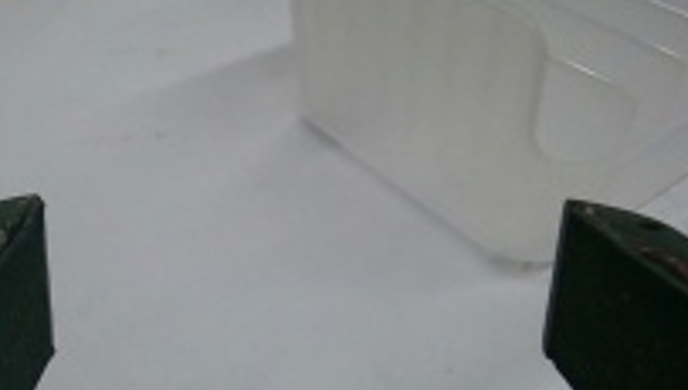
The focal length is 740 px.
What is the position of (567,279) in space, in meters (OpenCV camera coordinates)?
(0.029, 0.011, 0.102)

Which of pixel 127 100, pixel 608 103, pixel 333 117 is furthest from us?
pixel 127 100

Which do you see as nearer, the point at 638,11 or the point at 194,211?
the point at 194,211

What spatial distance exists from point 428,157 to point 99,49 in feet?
0.63

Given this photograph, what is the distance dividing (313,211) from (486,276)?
0.07 metres

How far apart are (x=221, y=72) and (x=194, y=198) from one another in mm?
91

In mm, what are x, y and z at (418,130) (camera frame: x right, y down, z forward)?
(24, -22, 254)

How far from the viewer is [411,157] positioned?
0.26 metres

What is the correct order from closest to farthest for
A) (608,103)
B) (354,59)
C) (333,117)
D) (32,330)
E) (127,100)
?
(32,330) → (608,103) → (354,59) → (333,117) → (127,100)

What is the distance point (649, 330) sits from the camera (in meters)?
0.09

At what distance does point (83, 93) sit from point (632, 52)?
229mm

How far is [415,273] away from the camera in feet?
0.84

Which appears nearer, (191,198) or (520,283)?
(520,283)

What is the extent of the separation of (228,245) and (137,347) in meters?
0.05

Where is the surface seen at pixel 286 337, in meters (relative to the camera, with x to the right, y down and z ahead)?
(-0.019, 0.044, 0.229)

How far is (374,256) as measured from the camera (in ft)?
0.85

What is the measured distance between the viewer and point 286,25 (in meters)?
0.39

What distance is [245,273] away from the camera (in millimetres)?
249

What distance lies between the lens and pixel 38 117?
1.019 feet

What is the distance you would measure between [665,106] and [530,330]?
7.9cm

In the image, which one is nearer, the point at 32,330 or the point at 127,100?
the point at 32,330

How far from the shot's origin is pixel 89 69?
34.3 cm

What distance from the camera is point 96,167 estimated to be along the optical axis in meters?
0.29
